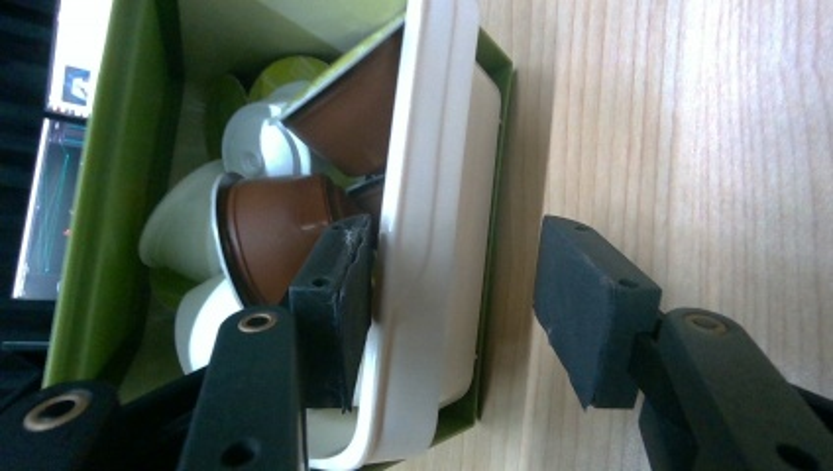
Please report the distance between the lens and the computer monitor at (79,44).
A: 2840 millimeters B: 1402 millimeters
B
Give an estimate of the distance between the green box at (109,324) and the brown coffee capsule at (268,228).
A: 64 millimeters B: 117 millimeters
A
